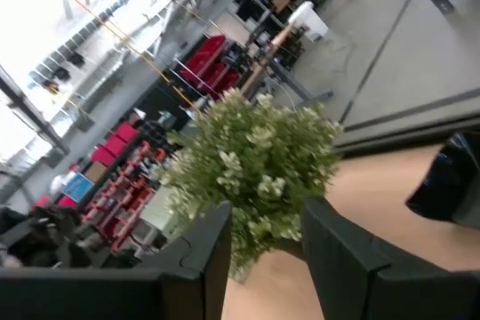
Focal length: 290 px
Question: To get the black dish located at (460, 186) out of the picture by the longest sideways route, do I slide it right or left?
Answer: left

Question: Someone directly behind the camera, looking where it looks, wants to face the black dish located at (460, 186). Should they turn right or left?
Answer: right

